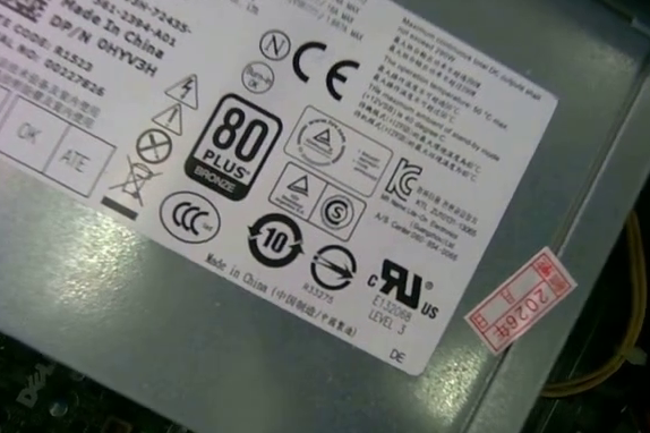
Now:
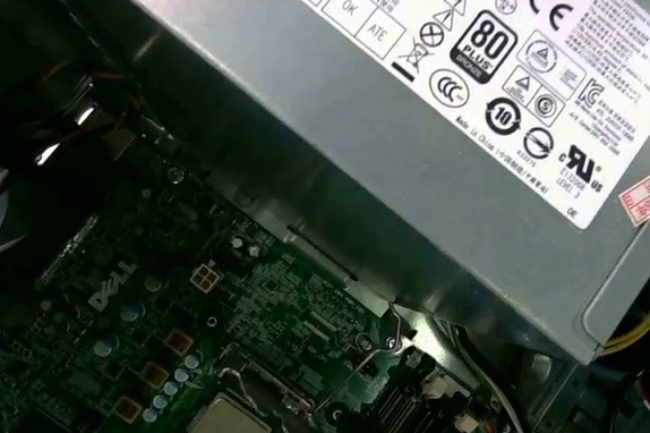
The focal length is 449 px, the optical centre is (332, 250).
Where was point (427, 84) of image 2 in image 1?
[157, 218]
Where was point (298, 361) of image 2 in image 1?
hidden
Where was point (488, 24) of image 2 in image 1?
[236, 113]
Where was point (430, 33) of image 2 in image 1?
[152, 144]
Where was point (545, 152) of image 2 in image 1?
[345, 278]
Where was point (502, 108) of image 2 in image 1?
[272, 229]
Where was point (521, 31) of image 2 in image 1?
[286, 112]
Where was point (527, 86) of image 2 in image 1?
[305, 190]
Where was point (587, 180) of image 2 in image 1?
[414, 306]
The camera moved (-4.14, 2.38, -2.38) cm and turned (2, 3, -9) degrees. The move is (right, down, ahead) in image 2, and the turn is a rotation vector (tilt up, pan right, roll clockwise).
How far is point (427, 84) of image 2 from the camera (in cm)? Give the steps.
Match in image 1: (157, 218)
Lens distortion: small
Without the rotation = (157, 218) rotated by (-2, -3, 9) degrees = (136, 204)
Parallax in x = 136 - 427 = -291 px
Pixels from centre = 136 - 332 = -196 px
Depth = (focal length * move right - pixels from centre * move ahead) / parallax = (449 * (-4.14) - (-196) * (-2.38)) / (-291) = (-1858.86 - 466.48) / (-291) = -2325.34 / (-291) = 8.0 cm
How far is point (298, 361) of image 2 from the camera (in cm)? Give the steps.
Match in image 1: hidden, so can't triangulate
Estimated depth ~ 21.6 cm
